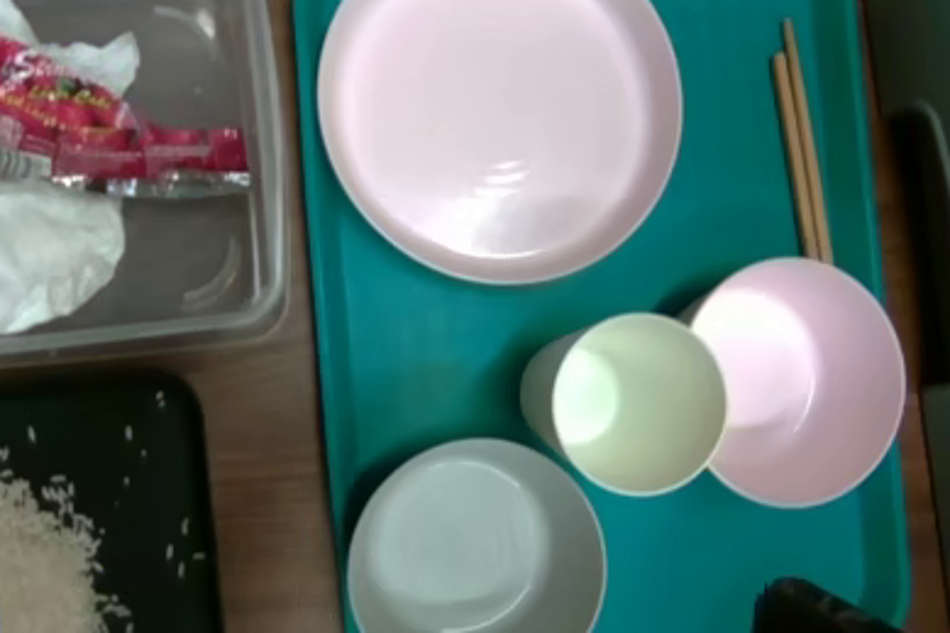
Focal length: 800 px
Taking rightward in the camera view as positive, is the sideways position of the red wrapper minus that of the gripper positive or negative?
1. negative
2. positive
1
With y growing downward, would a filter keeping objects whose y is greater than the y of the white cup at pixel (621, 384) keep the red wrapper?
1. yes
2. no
2
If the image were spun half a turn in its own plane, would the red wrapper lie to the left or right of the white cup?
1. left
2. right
2
